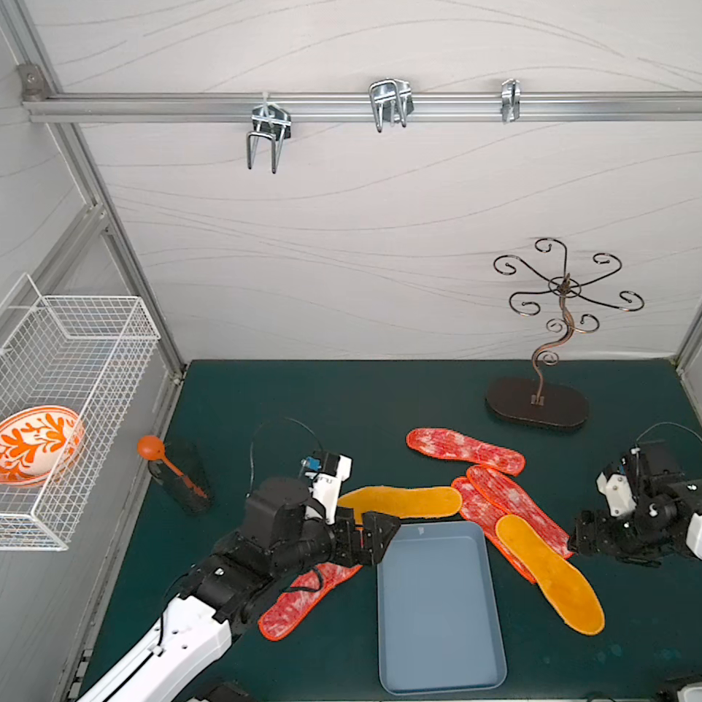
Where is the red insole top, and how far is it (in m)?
(432, 442), 1.092 m
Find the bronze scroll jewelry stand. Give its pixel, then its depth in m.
(525, 399), 1.154 m
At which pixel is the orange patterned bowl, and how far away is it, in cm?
(28, 446), 67.5 cm
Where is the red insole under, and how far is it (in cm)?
(473, 508), 99.5 cm
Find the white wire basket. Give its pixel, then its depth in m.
(10, 454), 0.658 m
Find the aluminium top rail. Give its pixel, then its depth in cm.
(39, 108), 79.0 cm
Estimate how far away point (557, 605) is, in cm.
87.3
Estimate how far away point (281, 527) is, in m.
0.59
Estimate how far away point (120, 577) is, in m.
0.93
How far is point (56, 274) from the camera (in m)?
0.81
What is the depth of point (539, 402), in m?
1.15
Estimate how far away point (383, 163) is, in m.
0.92
